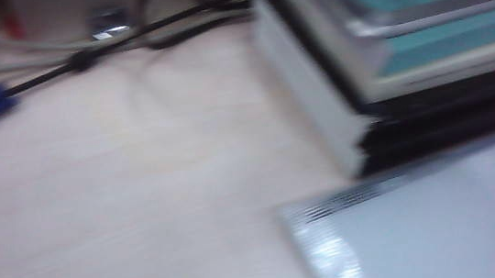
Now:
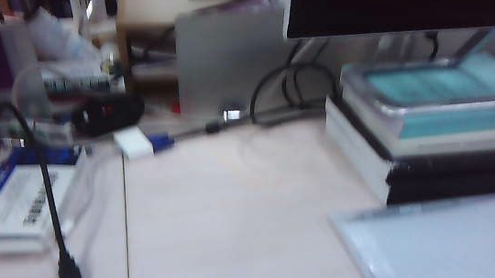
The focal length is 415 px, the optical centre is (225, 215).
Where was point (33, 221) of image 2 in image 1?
out of view
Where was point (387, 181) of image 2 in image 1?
[361, 146]
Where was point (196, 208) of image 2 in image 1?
[71, 236]
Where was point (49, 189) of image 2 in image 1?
out of view
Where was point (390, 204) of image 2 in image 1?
[363, 176]
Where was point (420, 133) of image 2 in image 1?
[409, 63]
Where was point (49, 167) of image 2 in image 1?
out of view
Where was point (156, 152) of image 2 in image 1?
out of view
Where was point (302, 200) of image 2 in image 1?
[237, 189]
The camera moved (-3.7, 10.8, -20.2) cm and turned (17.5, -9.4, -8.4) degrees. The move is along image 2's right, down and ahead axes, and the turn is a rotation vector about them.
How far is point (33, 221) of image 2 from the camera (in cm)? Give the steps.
In image 1: out of view, so can't triangulate
Depth by eye ≈ 45.8 cm
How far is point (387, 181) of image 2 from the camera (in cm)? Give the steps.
In image 1: (361, 146)
Lens distortion: small
Without the rotation = (361, 146) rotated by (-17.5, 9.4, 8.4) degrees = (442, 301)
Parallax in y = 301 - 181 = 120 px
Pixels from centre = 301 - 215 = 86 px
Depth = (focal length × move down - pixels from centre × move ahead) / parallax = (415 × 10.8 - 86 × (-20.2)) / 120 = (4482 - (-1737.2)) / 120 = 6219.2 / 120 = 51.8 cm
